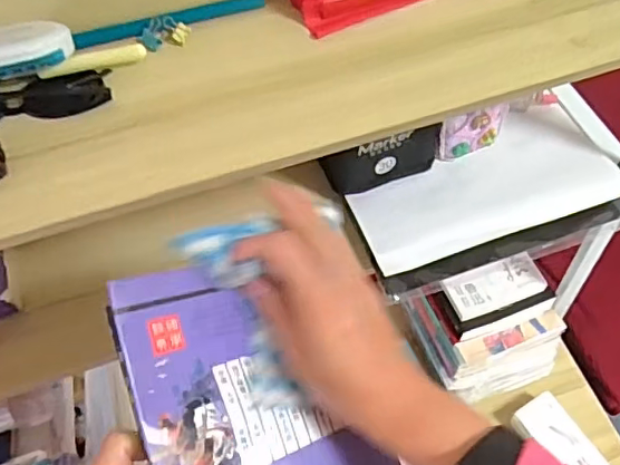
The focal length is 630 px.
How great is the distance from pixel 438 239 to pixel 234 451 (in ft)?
1.190

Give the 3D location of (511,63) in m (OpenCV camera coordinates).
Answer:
(0.169, -0.142, 0.515)

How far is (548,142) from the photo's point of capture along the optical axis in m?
0.702

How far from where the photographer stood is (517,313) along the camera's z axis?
0.983 meters

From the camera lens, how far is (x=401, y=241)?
2.122 feet

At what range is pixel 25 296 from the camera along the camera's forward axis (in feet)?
2.191

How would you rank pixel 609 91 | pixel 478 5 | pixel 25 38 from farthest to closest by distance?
pixel 609 91
pixel 478 5
pixel 25 38

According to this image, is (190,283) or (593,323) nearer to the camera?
(190,283)

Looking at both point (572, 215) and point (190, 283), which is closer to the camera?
point (190, 283)

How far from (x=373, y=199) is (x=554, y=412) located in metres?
0.494

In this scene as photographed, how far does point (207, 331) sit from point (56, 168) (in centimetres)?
19.7

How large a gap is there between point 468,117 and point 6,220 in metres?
0.448

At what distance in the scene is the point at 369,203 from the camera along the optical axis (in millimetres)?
681

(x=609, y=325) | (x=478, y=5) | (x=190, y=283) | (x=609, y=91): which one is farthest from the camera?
(x=609, y=325)

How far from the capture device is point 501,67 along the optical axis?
0.513m

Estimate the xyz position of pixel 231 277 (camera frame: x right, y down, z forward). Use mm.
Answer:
(-44, 26, 366)

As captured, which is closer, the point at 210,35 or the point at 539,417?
the point at 210,35

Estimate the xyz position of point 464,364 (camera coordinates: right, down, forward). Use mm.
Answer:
(232, 197, 921)

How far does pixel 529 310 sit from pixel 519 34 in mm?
564

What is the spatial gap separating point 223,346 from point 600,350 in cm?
85.5

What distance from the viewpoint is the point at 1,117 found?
1.634 feet

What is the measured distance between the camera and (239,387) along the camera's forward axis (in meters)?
0.359

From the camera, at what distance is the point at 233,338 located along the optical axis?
36.8 centimetres
